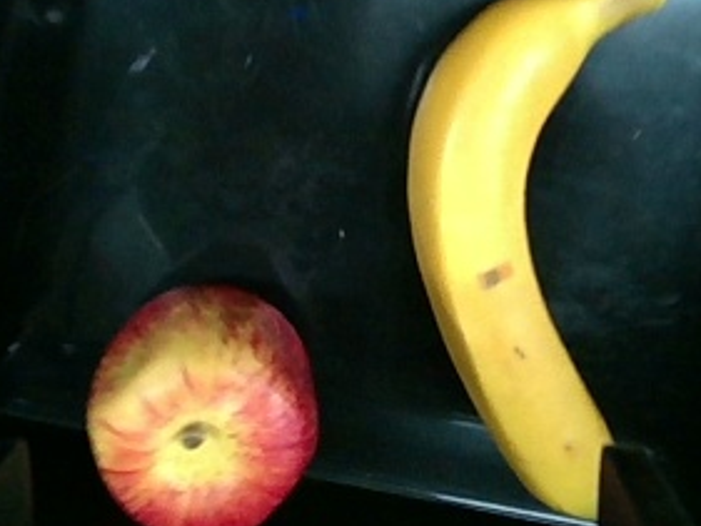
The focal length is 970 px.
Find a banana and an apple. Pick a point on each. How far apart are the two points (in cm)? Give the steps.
Banana: pixel (497, 83), depth: about 29.3 cm
Apple: pixel (203, 397), depth: about 27.4 cm
Difference in the image plane: about 12.5 cm
Depth difference = 29.3 - 27.4 = 1.9 cm
Straight-line distance = sqrt(difference in the image plane^2 + depth difference^2) = sqrt(12.5^2 + 1.9^2) = 12.6 cm
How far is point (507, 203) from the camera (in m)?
0.298
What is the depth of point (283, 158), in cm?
33.1
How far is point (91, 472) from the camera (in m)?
0.327
